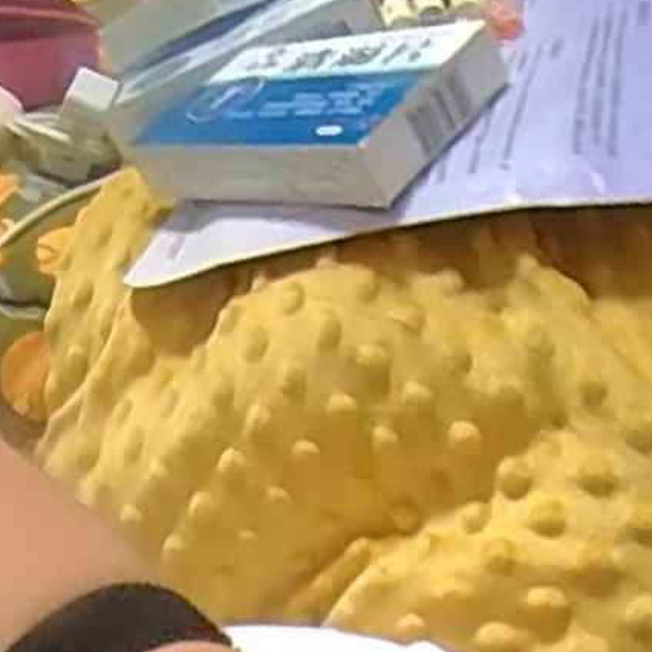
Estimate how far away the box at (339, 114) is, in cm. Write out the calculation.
Edges: (123, 145), (496, 97)
Actual size ≈ 15.0 cm
Size in the image = √((496 - 123)² + (145 - 97)²) = 376 px
Focal length ≈ 1140 px
Depth = focal length × actual size / size in the image = 1140 × 15.0 / 376 = 45.5 cm
